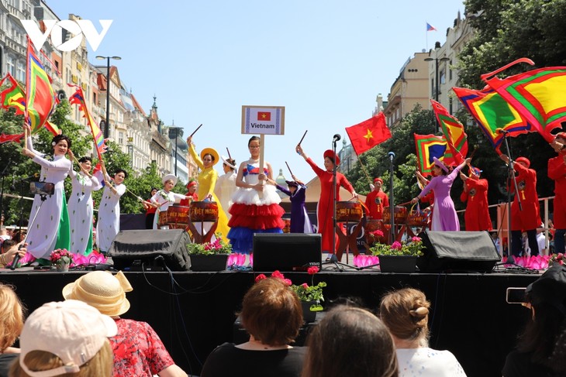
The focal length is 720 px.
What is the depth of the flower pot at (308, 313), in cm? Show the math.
Edge pixels: (307, 301), (311, 322)
Real size ≈ 19.3 cm
Size in pixels = √((311 - 307)² + (322 - 301)²) = 21 px
Depth = focal length · real size / size in pixels = 720 · 19.3 / 21 = 661.7 cm
